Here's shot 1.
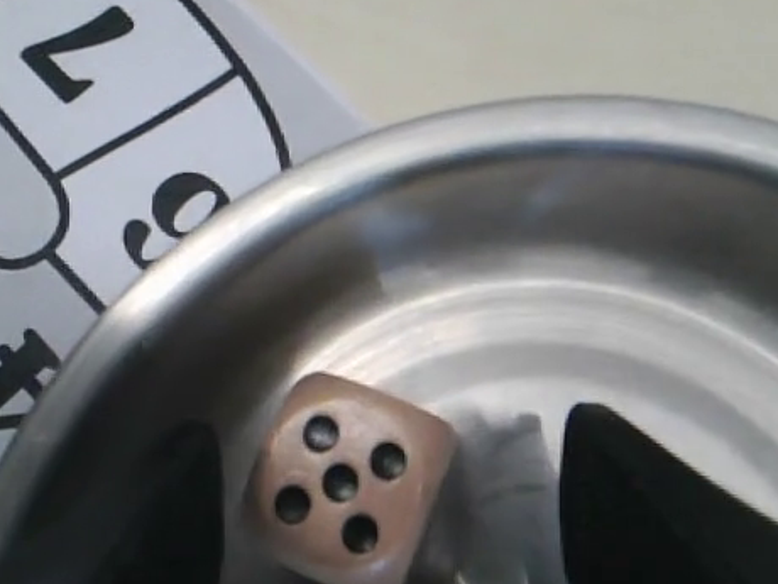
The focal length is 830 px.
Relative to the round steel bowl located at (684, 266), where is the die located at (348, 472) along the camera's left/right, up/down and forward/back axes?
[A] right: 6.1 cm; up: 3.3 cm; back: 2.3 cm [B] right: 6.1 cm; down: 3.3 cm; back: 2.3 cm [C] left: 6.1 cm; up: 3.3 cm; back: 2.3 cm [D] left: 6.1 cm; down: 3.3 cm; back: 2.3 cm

D

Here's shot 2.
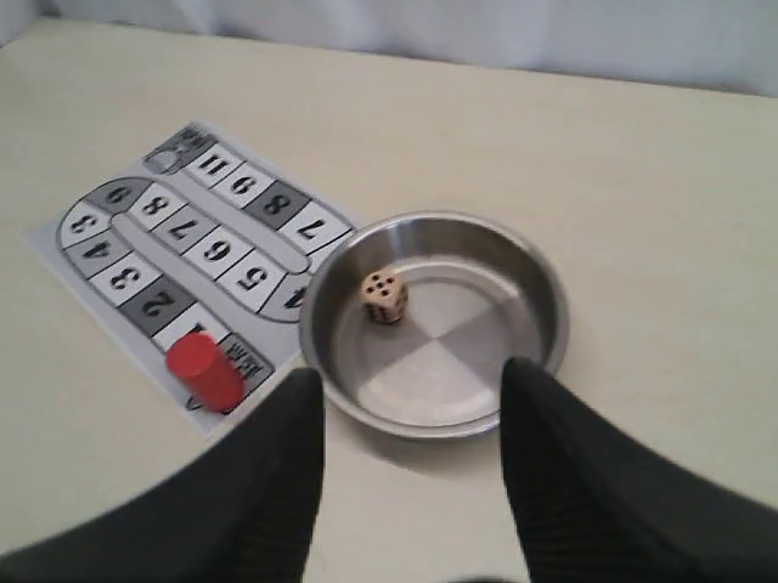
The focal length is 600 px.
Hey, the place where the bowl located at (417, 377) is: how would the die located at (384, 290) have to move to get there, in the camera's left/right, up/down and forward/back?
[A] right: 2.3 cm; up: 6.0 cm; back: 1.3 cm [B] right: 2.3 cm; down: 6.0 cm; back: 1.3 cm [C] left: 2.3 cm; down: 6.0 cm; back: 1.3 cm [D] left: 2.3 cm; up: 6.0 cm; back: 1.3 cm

B

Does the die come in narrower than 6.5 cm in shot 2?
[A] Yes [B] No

A

